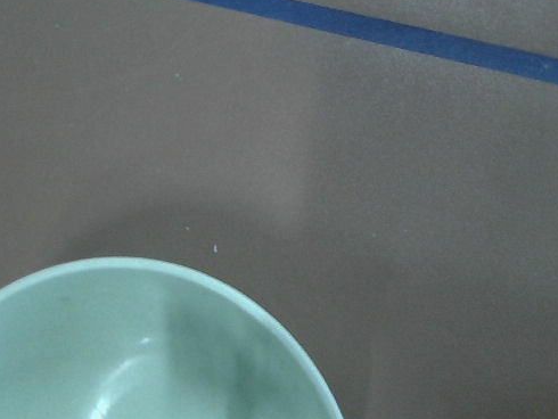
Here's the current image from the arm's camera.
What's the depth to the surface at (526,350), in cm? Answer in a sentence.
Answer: Along the camera's viewing axis, the surface at (526,350) is 18.2cm out.
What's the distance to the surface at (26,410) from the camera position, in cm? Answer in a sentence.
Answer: The distance from the camera to the surface at (26,410) is 17.9cm.
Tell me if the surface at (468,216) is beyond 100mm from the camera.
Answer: Yes.
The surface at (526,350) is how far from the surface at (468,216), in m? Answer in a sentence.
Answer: The straight-line distance between the surface at (468,216) and the surface at (526,350) is 0.051m.
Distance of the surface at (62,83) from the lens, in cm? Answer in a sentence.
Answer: The z-distance from the camera to the surface at (62,83) is 22.1cm.
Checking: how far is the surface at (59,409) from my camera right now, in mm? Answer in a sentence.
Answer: From where the picture was taken, the surface at (59,409) is about 186mm away.
